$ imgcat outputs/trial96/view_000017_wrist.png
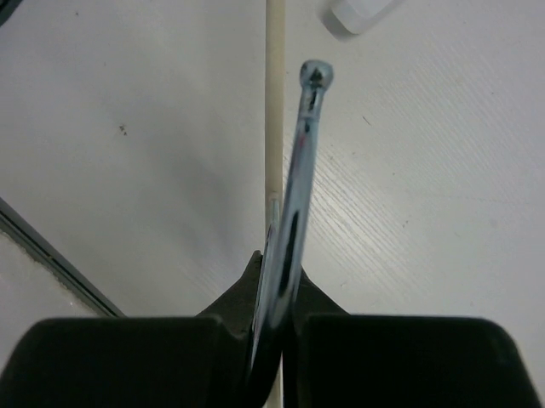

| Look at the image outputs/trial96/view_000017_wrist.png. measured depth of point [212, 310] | 8.5 cm. |
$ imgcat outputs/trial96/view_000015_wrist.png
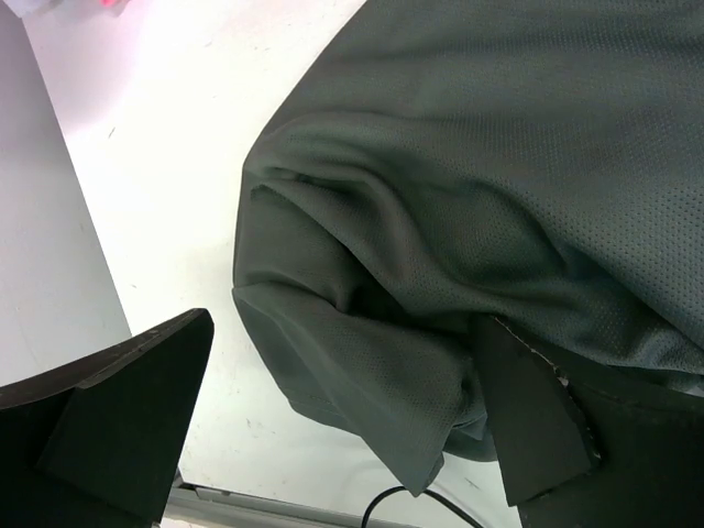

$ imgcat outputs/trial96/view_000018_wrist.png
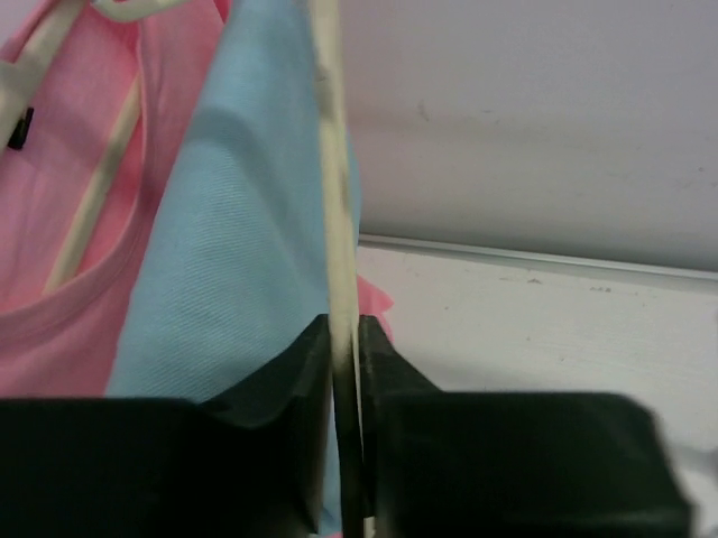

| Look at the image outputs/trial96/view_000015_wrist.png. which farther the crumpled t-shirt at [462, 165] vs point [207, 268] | Point [207, 268]. |
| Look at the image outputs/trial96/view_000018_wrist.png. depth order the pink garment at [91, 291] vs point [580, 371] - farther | Point [580, 371]. |
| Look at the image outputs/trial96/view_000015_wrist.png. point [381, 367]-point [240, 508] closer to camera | Point [381, 367]. |
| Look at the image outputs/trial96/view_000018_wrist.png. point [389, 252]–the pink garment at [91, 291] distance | 43.3 cm. |
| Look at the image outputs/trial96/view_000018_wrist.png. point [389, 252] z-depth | 62.1 cm. |
